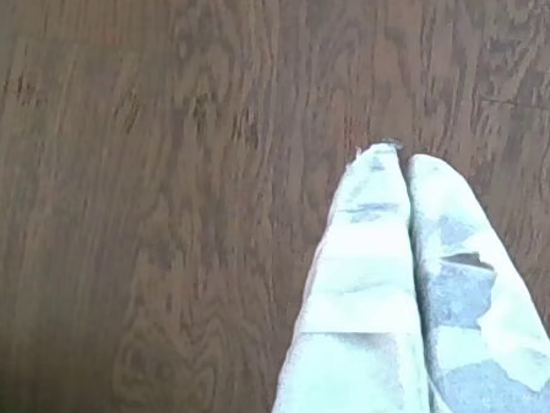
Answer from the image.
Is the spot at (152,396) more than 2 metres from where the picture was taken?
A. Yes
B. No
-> B. No
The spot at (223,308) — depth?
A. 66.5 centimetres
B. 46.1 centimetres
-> A. 66.5 centimetres
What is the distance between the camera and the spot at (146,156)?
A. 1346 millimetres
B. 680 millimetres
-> B. 680 millimetres
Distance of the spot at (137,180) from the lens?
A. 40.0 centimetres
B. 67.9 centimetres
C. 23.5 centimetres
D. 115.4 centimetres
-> B. 67.9 centimetres
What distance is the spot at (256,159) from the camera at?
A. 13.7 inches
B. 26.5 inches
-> B. 26.5 inches
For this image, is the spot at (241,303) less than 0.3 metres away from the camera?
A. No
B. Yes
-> A. No
